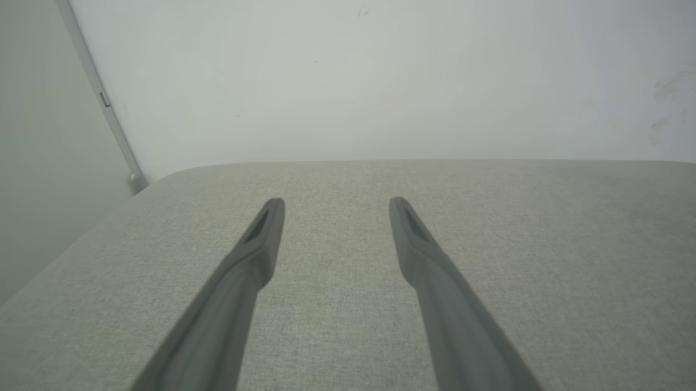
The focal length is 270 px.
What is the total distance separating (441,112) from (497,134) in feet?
0.520

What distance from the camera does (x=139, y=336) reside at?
21.0 cm

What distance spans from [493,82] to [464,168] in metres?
0.299

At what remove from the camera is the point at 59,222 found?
1.861ft

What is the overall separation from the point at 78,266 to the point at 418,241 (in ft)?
1.298

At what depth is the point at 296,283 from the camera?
24.8cm

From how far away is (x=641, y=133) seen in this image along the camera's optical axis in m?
0.636

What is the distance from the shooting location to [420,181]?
1.335 feet

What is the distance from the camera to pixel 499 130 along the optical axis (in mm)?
656

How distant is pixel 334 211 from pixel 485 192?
0.212 metres

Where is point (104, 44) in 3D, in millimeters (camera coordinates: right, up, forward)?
(-586, 345, 608)

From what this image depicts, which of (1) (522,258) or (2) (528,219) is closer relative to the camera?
(1) (522,258)

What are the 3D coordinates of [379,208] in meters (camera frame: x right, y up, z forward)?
(0.041, -0.027, 0.344)

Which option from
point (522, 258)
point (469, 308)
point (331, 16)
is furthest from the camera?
point (331, 16)

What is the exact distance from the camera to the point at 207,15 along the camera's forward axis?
22.42 inches

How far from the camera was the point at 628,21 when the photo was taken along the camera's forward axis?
519 mm

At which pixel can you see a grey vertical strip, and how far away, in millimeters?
[103, 102], 662 millimeters

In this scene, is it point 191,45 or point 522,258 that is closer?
point 522,258
